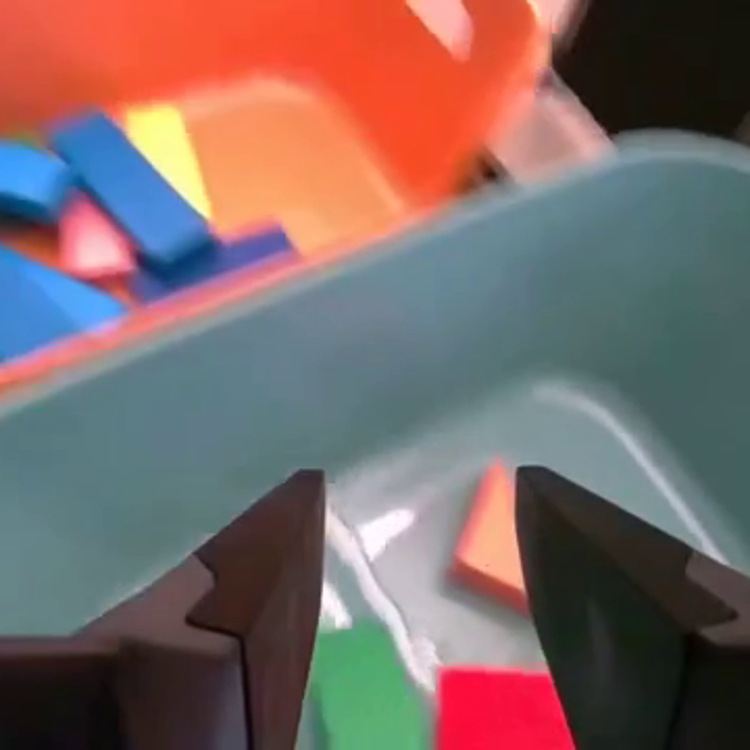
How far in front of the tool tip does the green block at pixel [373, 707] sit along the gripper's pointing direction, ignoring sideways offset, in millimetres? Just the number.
73
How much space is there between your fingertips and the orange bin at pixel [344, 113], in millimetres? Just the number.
281
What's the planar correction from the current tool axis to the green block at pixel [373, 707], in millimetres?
6 to the left, then 122 down
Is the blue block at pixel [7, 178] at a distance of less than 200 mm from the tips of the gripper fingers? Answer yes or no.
no
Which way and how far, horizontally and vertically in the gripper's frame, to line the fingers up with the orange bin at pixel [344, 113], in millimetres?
18 to the left, then 61 up
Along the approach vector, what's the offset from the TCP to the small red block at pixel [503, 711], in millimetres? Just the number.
73
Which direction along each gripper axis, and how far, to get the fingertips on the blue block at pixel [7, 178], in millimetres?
151 to the left, then 36 up, then 184 forward
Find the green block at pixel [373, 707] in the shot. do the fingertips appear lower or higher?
higher
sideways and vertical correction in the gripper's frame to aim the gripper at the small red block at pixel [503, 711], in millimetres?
37 to the right, then 124 down
